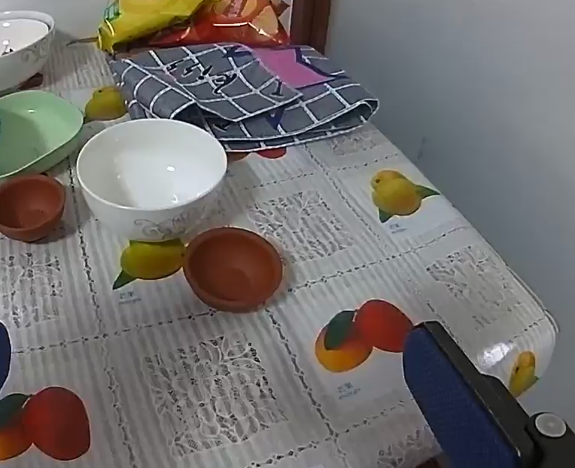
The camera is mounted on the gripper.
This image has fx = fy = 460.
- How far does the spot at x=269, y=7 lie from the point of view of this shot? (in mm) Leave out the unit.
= 598
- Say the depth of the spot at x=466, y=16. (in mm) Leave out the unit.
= 519
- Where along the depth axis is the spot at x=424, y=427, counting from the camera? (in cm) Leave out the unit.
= 30.1
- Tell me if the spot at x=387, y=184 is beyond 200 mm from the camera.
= Yep
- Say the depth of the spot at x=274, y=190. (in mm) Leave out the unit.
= 446
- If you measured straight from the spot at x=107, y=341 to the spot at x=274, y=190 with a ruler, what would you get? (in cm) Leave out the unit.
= 21.6
